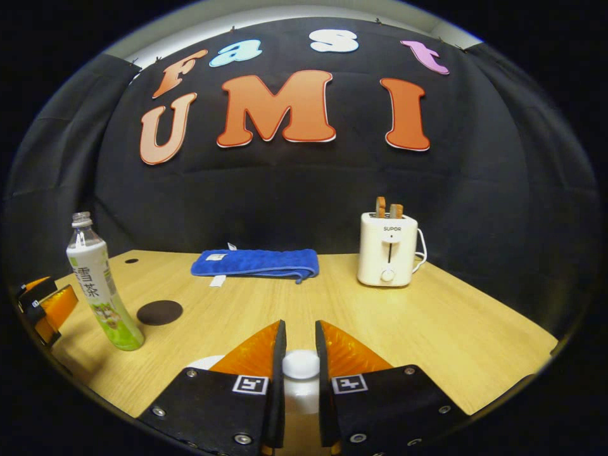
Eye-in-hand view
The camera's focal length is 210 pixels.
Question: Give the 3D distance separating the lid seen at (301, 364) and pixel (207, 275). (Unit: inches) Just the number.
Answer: 19.8

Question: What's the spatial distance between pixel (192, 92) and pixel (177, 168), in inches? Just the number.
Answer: 14.2

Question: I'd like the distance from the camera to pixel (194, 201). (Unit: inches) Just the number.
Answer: 26.0

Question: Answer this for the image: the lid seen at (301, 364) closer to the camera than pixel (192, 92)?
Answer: yes

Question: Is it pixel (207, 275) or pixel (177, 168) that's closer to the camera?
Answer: pixel (207, 275)

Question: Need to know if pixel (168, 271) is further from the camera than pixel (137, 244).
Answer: no

